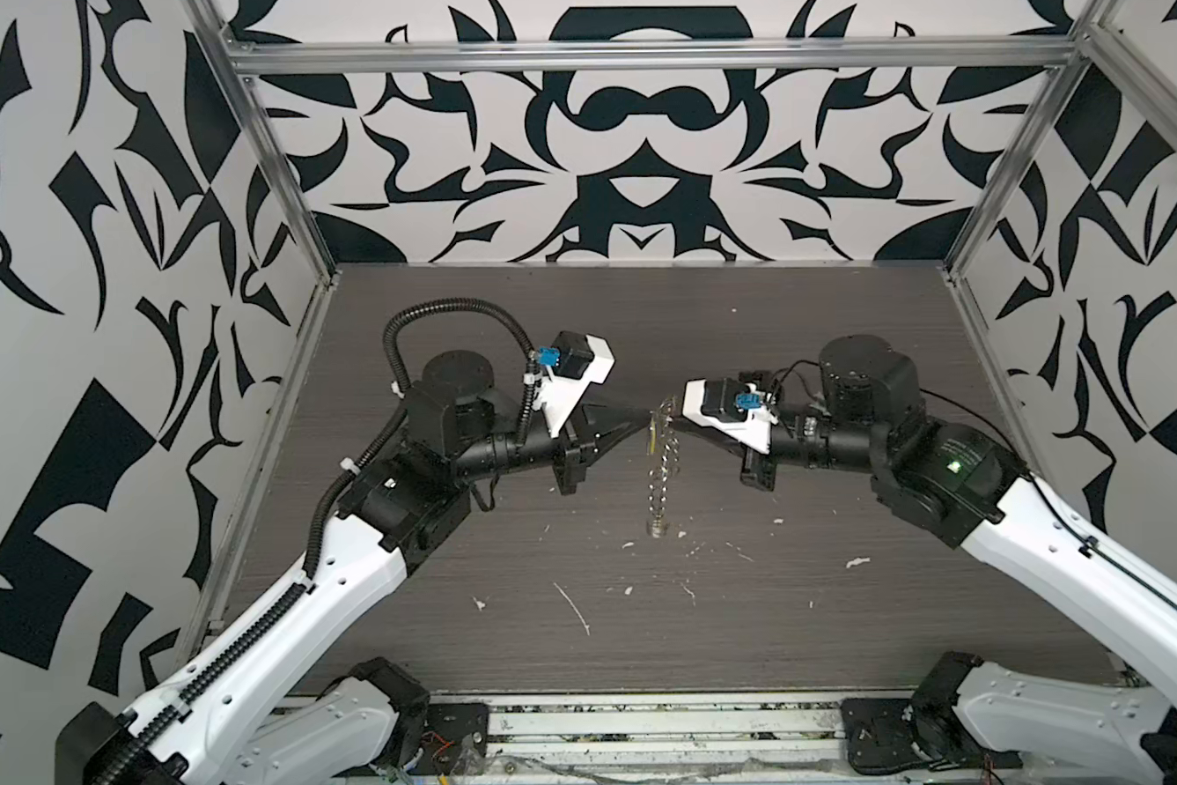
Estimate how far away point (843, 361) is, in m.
0.518
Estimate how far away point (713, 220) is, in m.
1.208
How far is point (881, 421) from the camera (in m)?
0.517
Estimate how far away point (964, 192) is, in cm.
115.9
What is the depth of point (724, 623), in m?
0.847
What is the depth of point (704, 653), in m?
0.824
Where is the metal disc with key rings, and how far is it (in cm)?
(663, 462), 65.0 cm
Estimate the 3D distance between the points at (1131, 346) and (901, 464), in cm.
55.5
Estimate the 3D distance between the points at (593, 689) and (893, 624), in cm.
38.4
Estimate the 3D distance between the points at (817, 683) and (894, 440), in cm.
43.6
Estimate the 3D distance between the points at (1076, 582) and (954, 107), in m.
0.811
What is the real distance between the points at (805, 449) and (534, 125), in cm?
70.8
